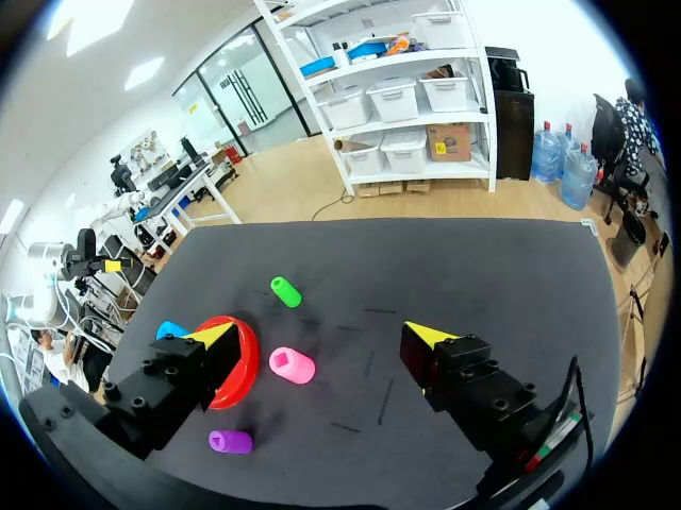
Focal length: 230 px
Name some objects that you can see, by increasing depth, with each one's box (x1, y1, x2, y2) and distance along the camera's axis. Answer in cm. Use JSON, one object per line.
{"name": "pink cylinder", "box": [269, 347, 315, 385], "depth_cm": 23.0}
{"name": "blue plastic object", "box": [156, 321, 190, 340], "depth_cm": 24.7}
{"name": "green cylinder", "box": [270, 276, 302, 308], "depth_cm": 32.7}
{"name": "white metal shelf", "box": [330, 100, 487, 138], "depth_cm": 90.9}
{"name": "white storage bin", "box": [419, 75, 468, 112], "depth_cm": 92.9}
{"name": "blue plastic object", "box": [300, 56, 335, 76], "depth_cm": 98.1}
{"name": "white storage bin", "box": [366, 78, 418, 122], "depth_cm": 102.2}
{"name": "white storage bin", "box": [318, 86, 371, 130], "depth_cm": 117.8}
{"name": "white metal shelf", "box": [349, 151, 489, 185], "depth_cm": 121.3}
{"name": "cardboard box", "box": [427, 123, 470, 162], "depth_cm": 122.9}
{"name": "white storage bin", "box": [381, 128, 427, 174], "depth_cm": 129.5}
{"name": "white storage bin", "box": [342, 132, 386, 175], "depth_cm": 147.0}

